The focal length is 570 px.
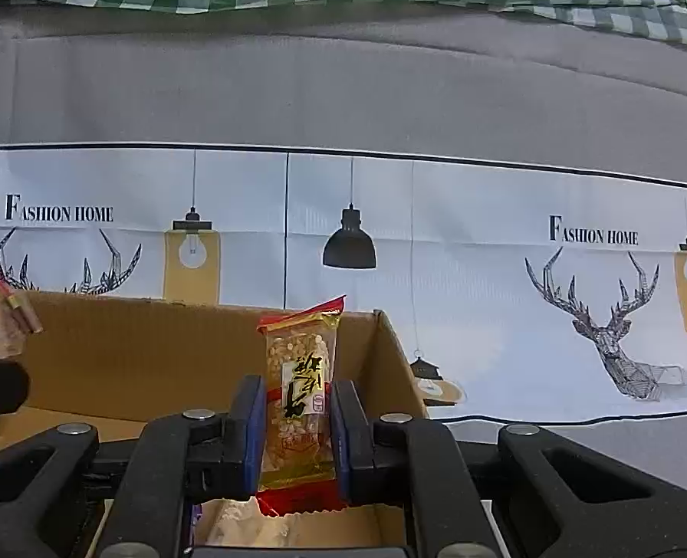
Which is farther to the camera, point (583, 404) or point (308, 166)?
point (308, 166)

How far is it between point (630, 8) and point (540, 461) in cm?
74.3

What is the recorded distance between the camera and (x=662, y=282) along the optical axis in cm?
63.2

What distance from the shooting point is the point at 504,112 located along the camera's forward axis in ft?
2.02

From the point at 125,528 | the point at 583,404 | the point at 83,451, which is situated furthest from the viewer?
the point at 583,404

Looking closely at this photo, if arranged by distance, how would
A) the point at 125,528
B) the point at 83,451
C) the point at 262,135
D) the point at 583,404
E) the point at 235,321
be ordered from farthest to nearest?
the point at 262,135
the point at 583,404
the point at 235,321
the point at 83,451
the point at 125,528

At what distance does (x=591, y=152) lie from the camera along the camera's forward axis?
635 millimetres

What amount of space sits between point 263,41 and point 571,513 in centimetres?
58.2

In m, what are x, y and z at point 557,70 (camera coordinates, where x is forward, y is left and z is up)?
(0.617, -0.258, 0.244)

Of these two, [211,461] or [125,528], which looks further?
[211,461]

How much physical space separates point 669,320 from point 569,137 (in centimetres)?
25.2

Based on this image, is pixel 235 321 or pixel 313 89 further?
pixel 313 89

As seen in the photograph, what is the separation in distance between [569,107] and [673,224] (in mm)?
206

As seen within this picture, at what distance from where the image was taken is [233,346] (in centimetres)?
37.2

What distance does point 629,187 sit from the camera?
2.110ft

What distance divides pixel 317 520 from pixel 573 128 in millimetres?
530

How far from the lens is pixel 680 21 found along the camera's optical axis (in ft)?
2.08

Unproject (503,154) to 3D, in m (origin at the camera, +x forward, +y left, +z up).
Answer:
(0.621, -0.182, 0.139)

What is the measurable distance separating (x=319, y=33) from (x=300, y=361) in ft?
1.69

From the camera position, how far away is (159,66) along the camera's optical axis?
1.813 ft

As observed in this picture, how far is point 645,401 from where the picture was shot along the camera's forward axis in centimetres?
52.4

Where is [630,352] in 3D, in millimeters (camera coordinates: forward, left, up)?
(588, -325, -84)

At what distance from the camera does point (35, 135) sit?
54.7 cm
